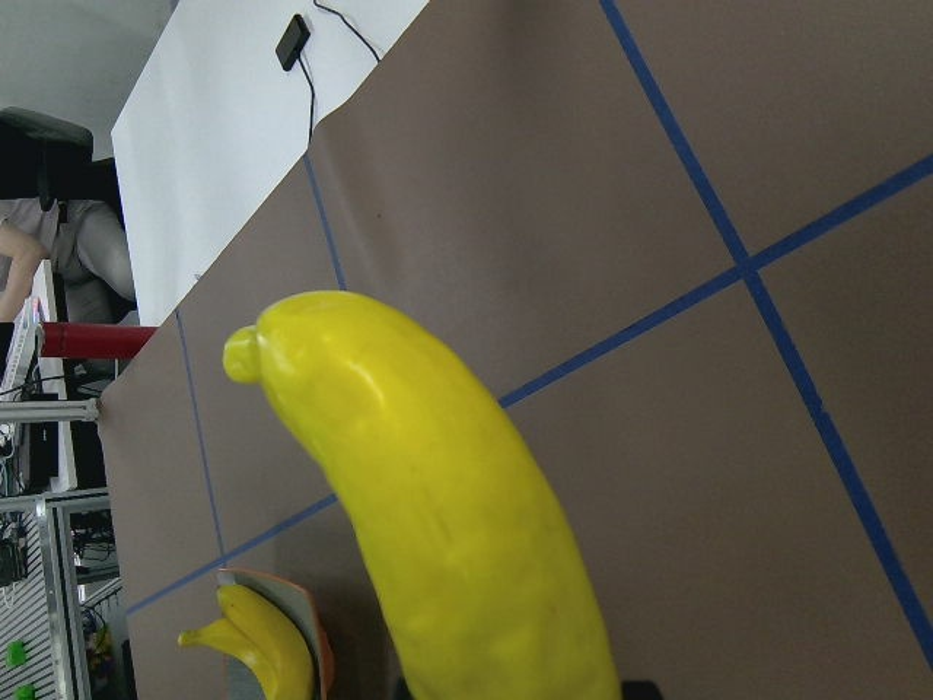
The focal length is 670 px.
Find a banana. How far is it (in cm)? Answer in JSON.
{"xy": [468, 546], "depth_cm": 12.4}
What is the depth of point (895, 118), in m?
0.391
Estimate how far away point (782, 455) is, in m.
0.431
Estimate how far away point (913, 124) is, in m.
0.385
